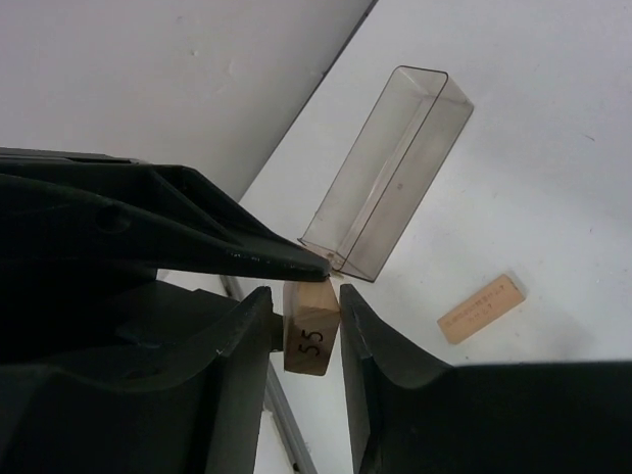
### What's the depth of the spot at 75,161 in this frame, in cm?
13.5cm

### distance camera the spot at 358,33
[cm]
60.5cm

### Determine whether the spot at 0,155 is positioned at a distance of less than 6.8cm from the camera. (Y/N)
N

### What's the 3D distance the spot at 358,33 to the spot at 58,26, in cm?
40.8cm

